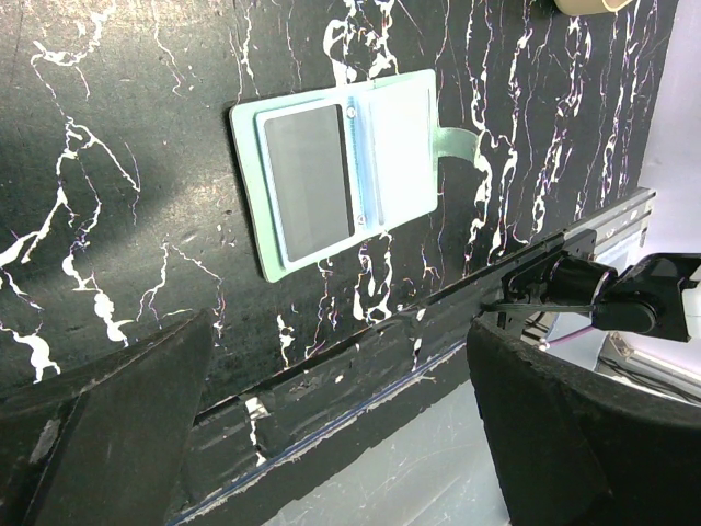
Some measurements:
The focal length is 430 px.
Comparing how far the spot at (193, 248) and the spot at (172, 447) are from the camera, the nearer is the spot at (172, 447).
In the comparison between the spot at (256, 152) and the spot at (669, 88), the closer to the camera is the spot at (256, 152).
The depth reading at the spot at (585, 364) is 71.1 cm.
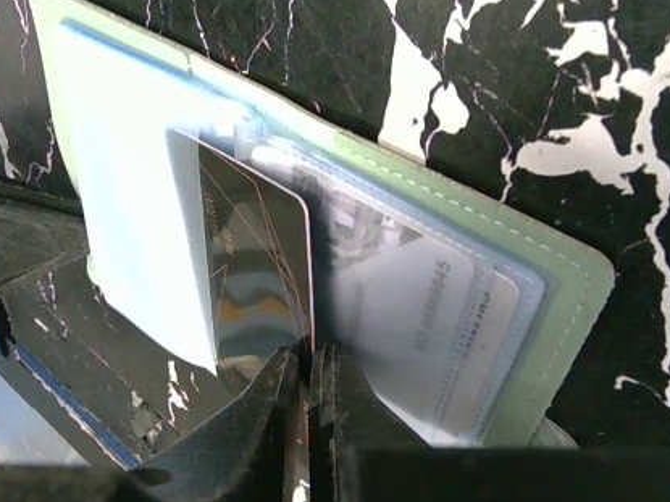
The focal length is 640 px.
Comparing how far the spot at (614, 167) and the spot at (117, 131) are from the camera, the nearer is the spot at (614, 167).
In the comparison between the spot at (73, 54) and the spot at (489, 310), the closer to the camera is the spot at (489, 310).
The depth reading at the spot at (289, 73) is 13.1 cm.
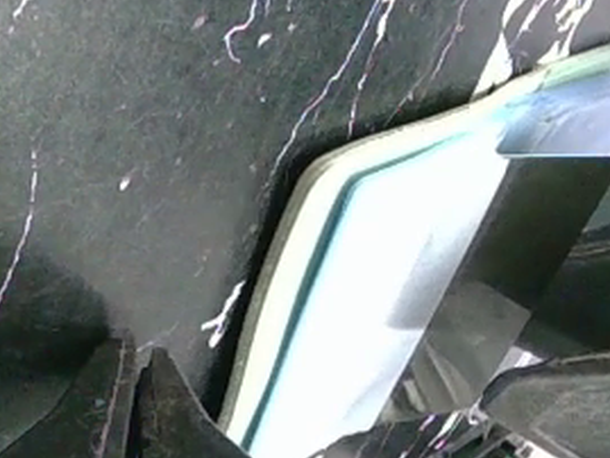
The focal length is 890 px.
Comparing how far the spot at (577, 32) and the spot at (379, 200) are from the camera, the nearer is the spot at (379, 200).
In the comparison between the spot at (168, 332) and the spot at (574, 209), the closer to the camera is the spot at (168, 332).
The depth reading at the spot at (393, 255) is 19.6 cm.
